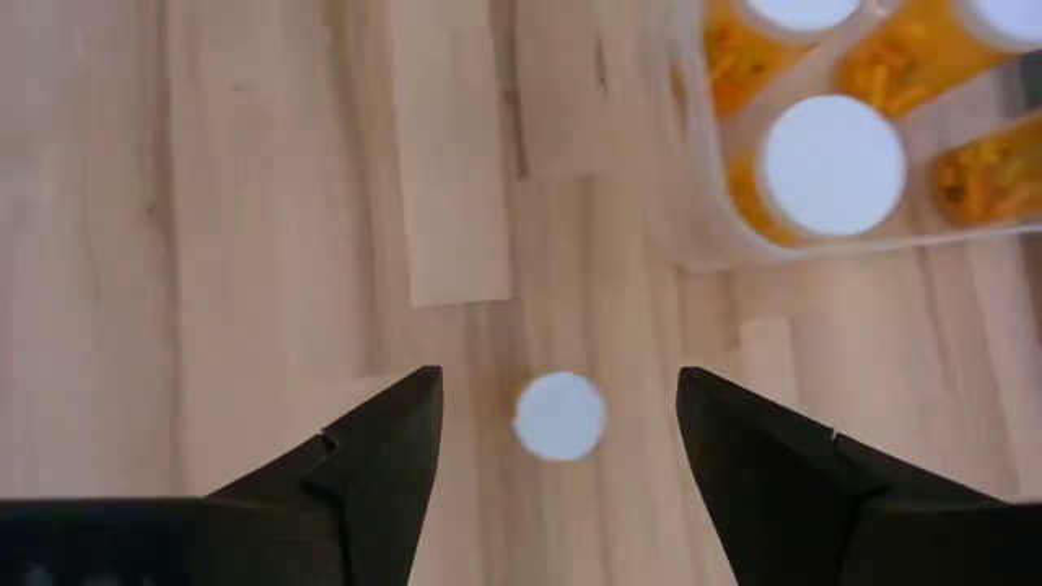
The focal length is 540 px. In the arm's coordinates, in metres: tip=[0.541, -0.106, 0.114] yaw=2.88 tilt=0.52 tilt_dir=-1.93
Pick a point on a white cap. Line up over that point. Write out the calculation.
White cap: at (831, 157)
Spot straight below the gripper: (541, 385)
Error right in the image ≈ 0.089 m
Error up in the image ≈ 0.070 m
Image right, in the arm's axes = (cos(yaw), sin(yaw)) = (cos(2.88), sin(2.88)) = (-0.966, 0.259)
Image up, in the arm's axes = (-sin(yaw), cos(yaw)) = (-0.259, -0.966)
Move = error right * image right + error up * image up = 0.089 * (-0.966, 0.259) + 0.070 * (-0.259, -0.966) = (-0.104, -0.045) m
Target = tip + move = (0.541, -0.106) + (-0.104, -0.045) = (0.437, -0.151) m
Length of the move = sqrt((-0.104)^2 + (-0.045)^2) = 0.113 m
Already lined up (within 0.02 m)? 0.113 >= 0.02, so no
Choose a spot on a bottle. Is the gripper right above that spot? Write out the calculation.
Bottle: at (946, 39)
Spot straight below the gripper: (541, 385)
Error right in the image ≈ 0.145 m
Error up in the image ≈ 0.122 m
Image right, in the arm's axes = (cos(yaw), sin(yaw)) = (cos(2.88), sin(2.88)) = (-0.966, 0.259)
Image up, in the arm's axes = (-sin(yaw), cos(yaw)) = (-0.259, -0.966)
Move = error right * image right + error up * image up = 0.145 * (-0.966, 0.259) + 0.122 * (-0.259, -0.966) = (-0.172, -0.080) m
Target = tip + move = (0.541, -0.106) + (-0.172, -0.080) = (0.369, -0.186) m
Length of the move = sqrt((-0.172)^2 + (-0.080)^2) = 0.190 m
Lined up (within 0.02 m)? 0.190 >= 0.02, so no
